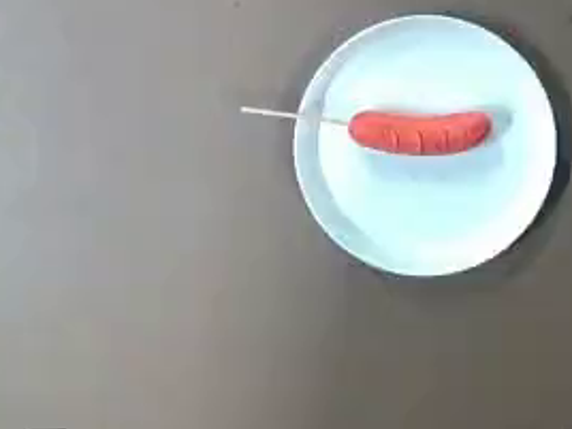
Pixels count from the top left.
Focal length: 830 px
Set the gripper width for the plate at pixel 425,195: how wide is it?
7.4 inches
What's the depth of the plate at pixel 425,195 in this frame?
23.6 inches
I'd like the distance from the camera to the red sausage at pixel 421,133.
22.4 inches
